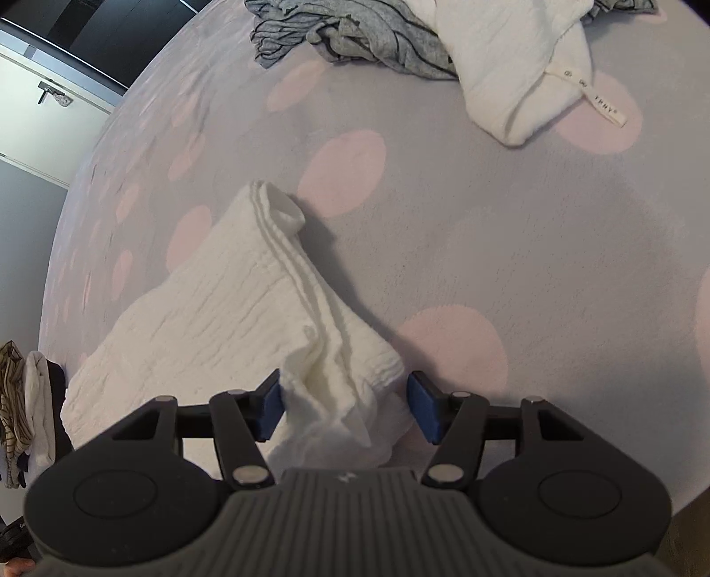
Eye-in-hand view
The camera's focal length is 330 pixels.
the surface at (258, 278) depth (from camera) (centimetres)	16.1
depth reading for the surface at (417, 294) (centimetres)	17.3
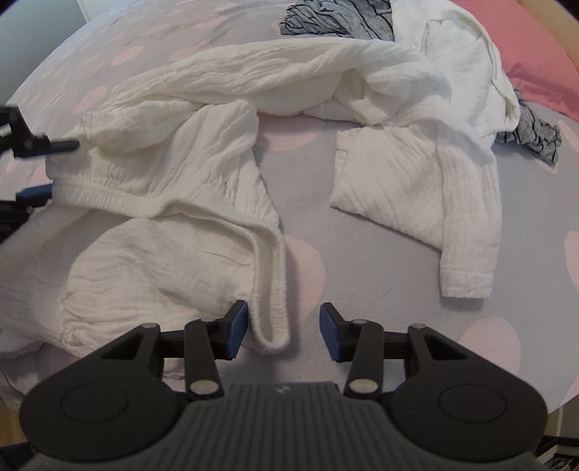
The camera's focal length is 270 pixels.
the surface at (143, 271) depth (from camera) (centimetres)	14.6
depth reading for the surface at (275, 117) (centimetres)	24.5
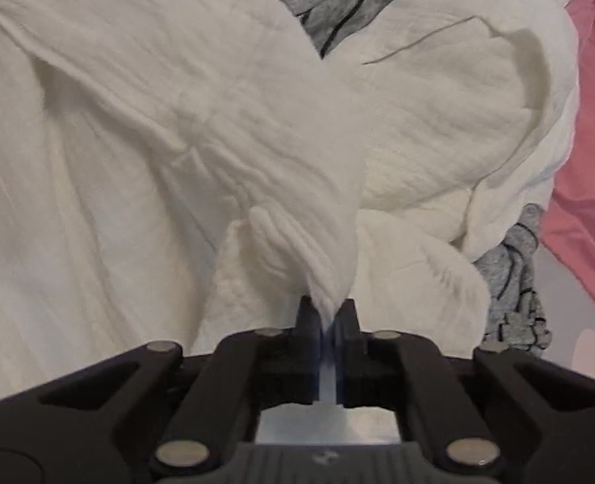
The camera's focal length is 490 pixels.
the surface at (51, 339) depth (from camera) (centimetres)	18.8
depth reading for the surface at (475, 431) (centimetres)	6.2
